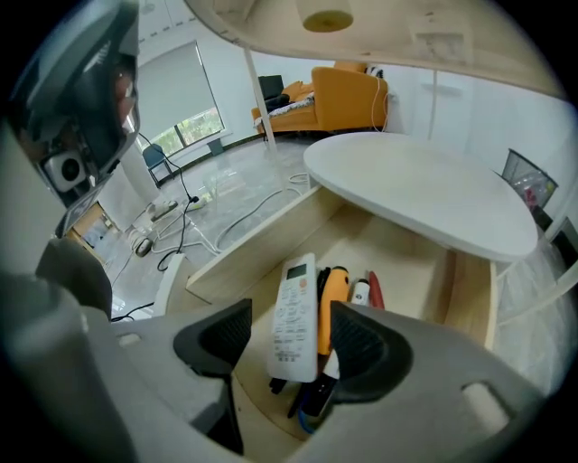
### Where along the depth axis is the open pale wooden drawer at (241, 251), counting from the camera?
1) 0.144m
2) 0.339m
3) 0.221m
1) 0.144m

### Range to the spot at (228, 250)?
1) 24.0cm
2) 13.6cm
2) 13.6cm

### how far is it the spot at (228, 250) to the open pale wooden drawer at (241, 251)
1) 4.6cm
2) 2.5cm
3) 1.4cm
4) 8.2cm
3) 1.4cm

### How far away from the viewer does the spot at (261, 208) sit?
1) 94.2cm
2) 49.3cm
2) 49.3cm

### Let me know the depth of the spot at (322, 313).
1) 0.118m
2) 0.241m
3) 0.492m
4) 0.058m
1) 0.118m

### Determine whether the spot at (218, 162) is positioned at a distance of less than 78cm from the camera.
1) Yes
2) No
2) No

